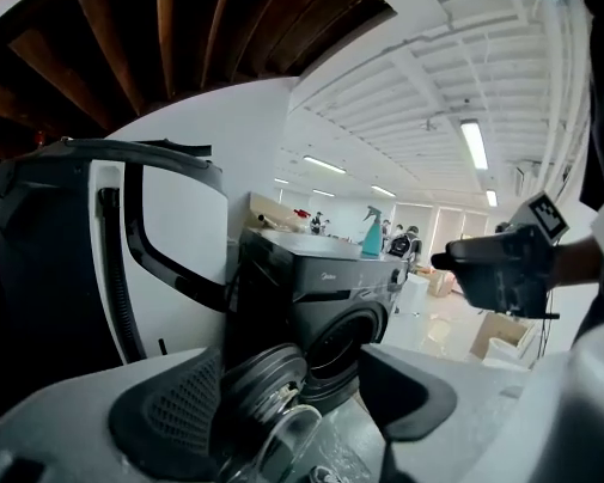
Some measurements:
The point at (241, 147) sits 5.2 ft from the camera.
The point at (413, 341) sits 6.4 ft from the camera.
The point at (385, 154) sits 11.7 ft from the camera.
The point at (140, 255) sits 1.0 ft from the camera.
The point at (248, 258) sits 2.4 ft from the camera.
